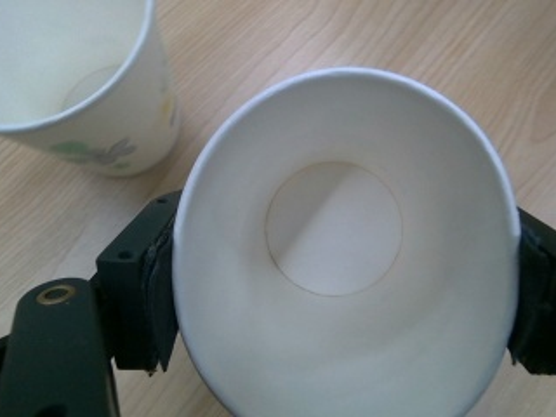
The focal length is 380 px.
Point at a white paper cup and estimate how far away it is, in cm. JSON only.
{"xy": [344, 242], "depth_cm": 13.9}
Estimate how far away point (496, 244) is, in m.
0.081
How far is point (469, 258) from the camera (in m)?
0.088
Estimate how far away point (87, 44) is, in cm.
15.7
